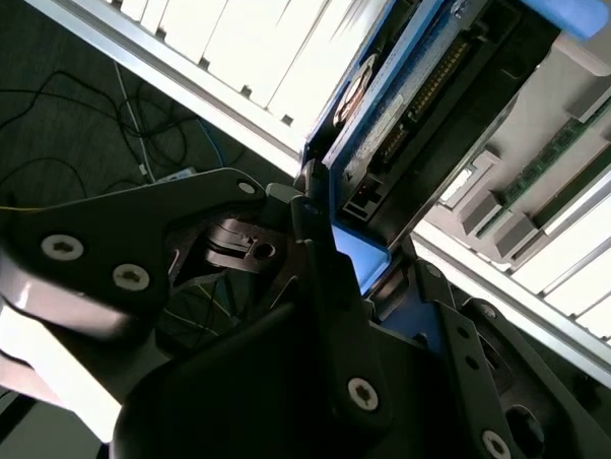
which one is more distant the surface at [510, 90] or the surface at [547, 66]
Answer: surface at [547, 66]
Find the depth of the surface at [481, 457]. (in centimetres) Just the number.
Answer: 6.7
Calculate the distance from the surface at [477, 138] to the surface at [421, 294]. (in centimetres) Just the number.
Answer: 4.9
